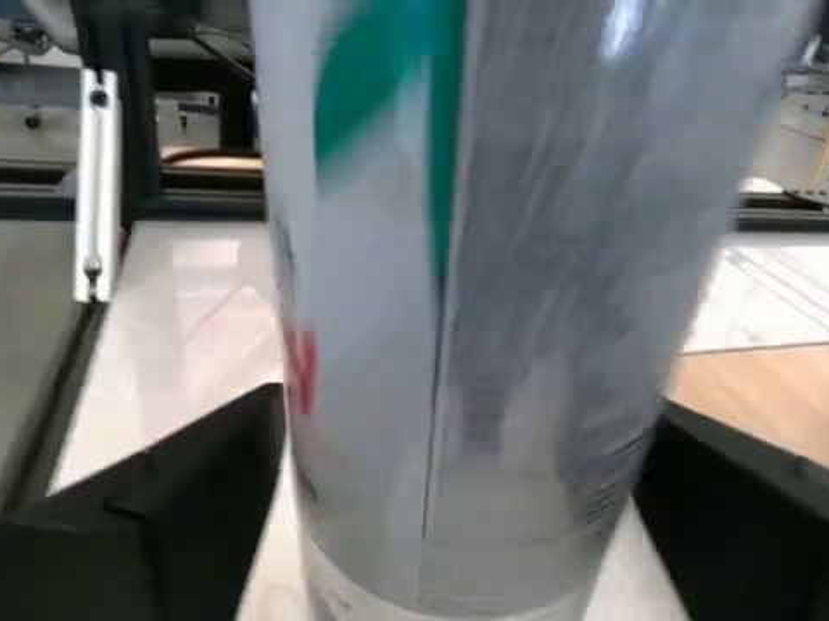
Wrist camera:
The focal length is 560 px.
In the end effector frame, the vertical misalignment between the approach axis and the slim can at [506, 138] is 5.3 cm up.
